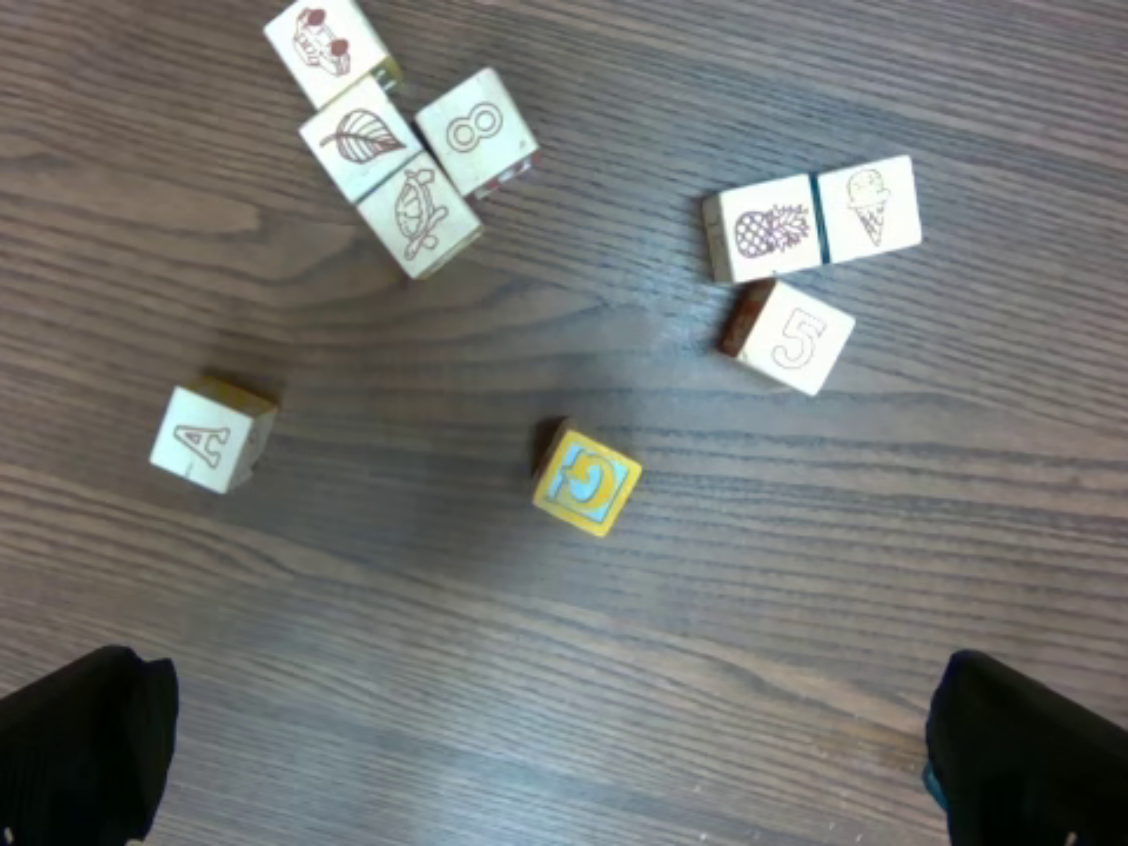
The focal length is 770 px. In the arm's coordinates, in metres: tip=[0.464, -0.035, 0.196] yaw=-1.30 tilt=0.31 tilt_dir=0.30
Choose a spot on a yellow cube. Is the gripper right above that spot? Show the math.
Yellow cube: pixel (591, 473)
Going straight down, the gripper lands at: (524, 435)
Error right in the image: about 0.023 m
Error up in the image: about -0.007 m
Image right, in the arm's axes = (cos(yaw), sin(yaw)) = (cos(-1.30), sin(-1.30)) = (0.267, -0.964)
Image up, in the arm's axes = (-sin(yaw), cos(yaw)) = (0.964, 0.267)
Move = error right * image right + error up * image up = 0.023 * (0.267, -0.964) + (-0.007) * (0.964, 0.267) = (-0.001, -0.024) m
Target = tip + move = (0.464, -0.035) + (-0.001, -0.024) = (0.463, -0.059) m
Length of the move = sqrt((-0.001)^2 + (-0.024)^2) = 0.024 m
Lined up (within 0.02 m)? 0.024 >= 0.02, so no
